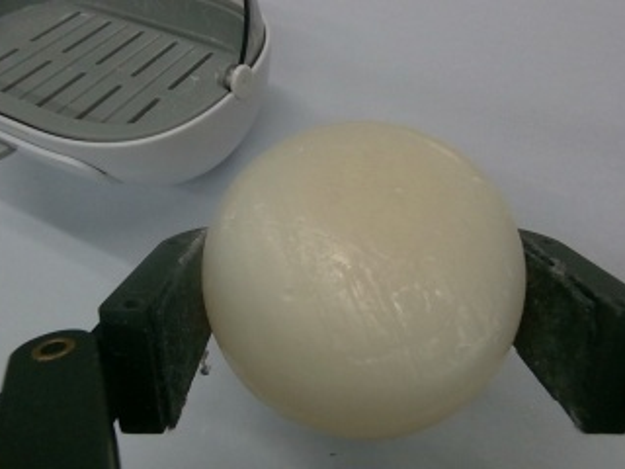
Depth to the dish at (94, 83), please. (in inches) Roughly is fine.
=> 6 inches
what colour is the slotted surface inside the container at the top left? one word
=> grey
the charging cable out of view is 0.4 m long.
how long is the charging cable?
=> the charging cable is 0.4 m long.
Estimate the extra distance from the camera to point (174, 155) compared with the round cream soap at (362, 280). (in inches) Roughly is fine.
=> 2 inches
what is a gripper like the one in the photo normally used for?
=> it's used for grabbing and holding objects.
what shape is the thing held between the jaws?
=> it's round, like a ball.
